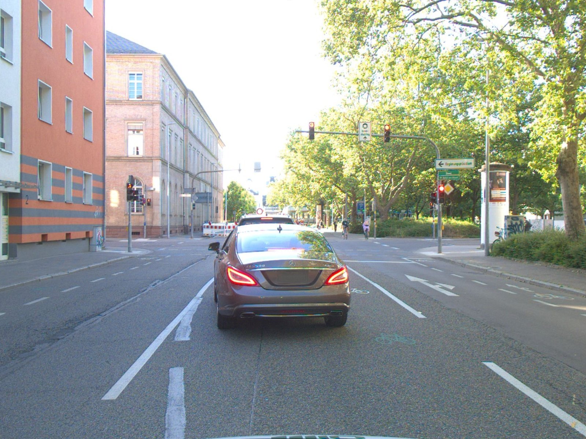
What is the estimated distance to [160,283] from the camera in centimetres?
1473

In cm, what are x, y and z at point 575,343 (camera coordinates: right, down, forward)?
(364, 152, 765)

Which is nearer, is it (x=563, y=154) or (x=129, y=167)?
(x=563, y=154)

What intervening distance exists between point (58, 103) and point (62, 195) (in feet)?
11.2

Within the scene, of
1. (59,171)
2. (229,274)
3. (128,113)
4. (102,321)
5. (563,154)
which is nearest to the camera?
(229,274)

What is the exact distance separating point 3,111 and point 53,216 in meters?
4.72

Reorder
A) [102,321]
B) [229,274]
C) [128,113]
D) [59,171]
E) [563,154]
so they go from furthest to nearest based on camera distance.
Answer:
1. [128,113]
2. [59,171]
3. [563,154]
4. [102,321]
5. [229,274]

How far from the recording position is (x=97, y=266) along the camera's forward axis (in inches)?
793

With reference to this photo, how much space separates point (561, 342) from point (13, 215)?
17576mm

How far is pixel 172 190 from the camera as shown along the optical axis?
51592mm

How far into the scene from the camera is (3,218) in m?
19.1

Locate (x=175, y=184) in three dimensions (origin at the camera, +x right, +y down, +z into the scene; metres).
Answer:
(-10.59, -2.99, 53.43)

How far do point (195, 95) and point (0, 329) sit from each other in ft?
175

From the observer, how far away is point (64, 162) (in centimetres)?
2354

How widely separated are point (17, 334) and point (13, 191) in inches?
482

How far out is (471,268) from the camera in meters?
20.5

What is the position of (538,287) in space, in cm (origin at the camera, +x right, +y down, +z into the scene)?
(601, 160, 1457)

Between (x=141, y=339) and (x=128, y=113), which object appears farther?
(x=128, y=113)

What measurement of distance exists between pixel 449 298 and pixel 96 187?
20221 mm

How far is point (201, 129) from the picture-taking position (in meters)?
70.5

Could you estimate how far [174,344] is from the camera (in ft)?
24.4

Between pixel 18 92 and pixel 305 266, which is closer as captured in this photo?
pixel 305 266

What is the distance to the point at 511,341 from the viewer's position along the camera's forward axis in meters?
7.71
